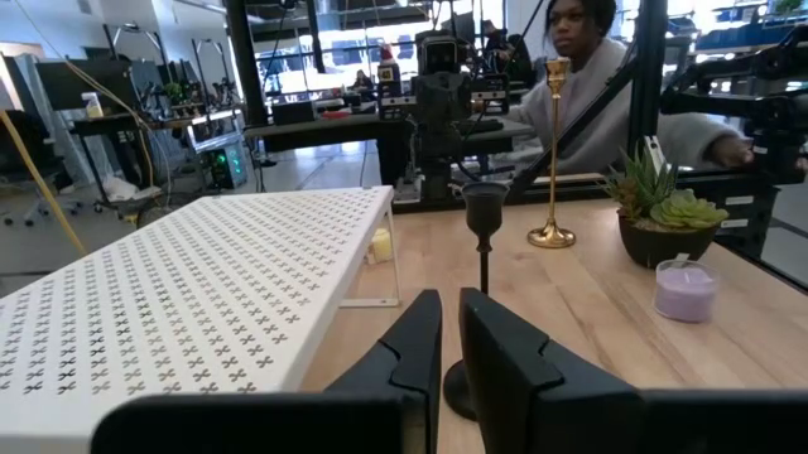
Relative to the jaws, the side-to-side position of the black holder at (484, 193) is 39 millimetres right.
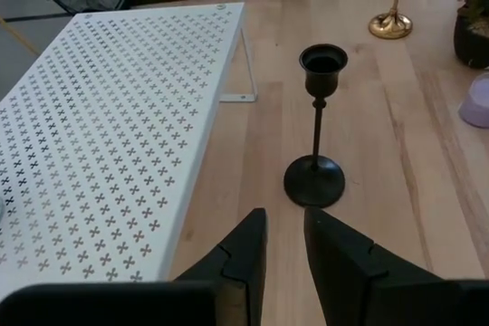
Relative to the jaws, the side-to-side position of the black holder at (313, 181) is 55 millimetres right.
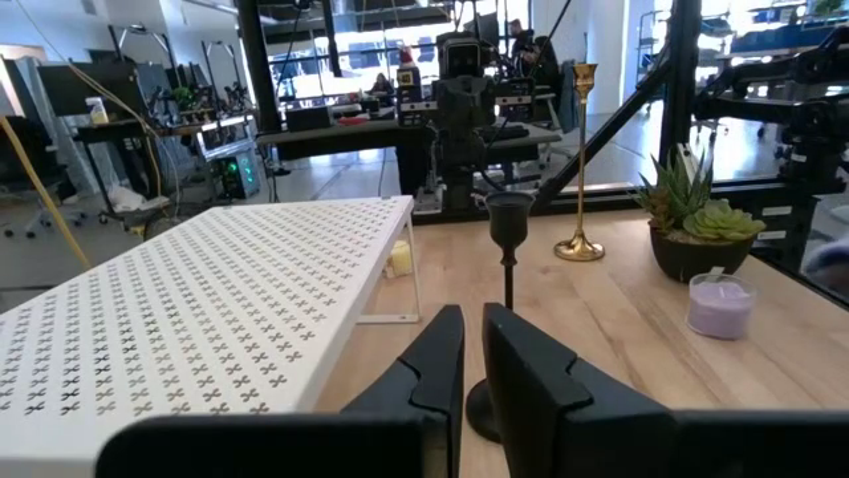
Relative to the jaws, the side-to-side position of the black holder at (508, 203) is 39 millimetres right.
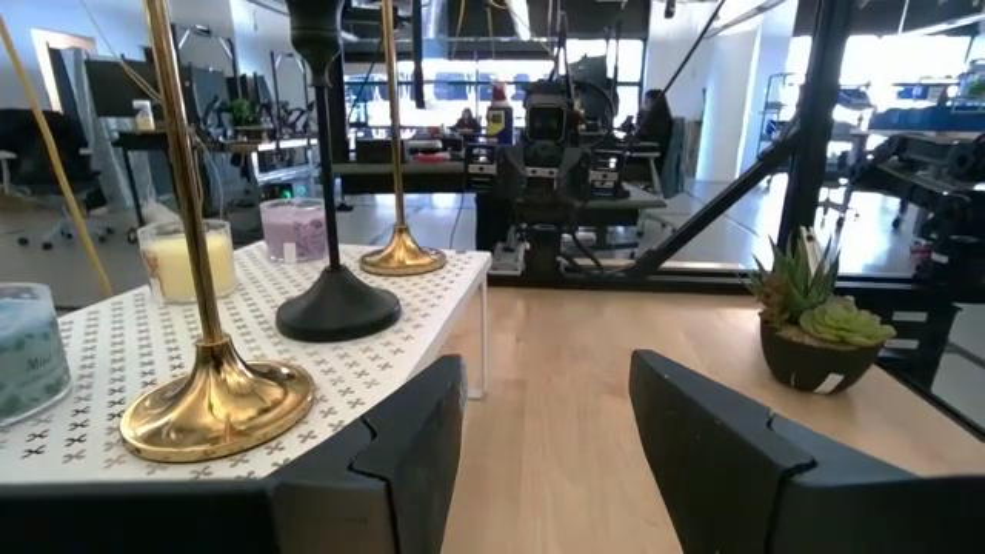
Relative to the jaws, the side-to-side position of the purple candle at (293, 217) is 171 millimetres left.
